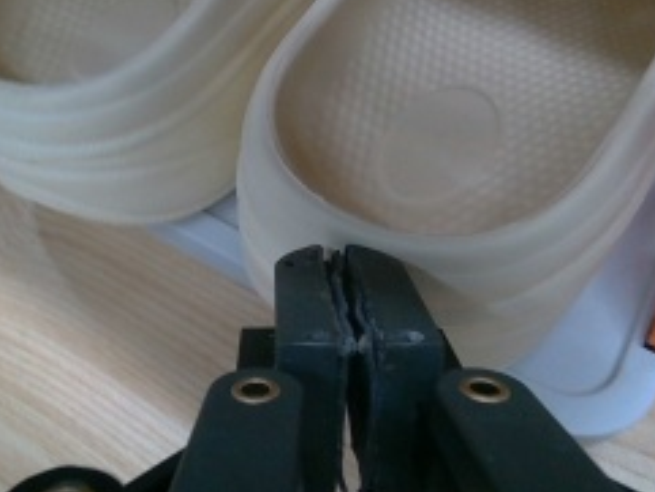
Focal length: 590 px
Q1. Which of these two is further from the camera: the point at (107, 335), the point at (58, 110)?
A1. The point at (107, 335)

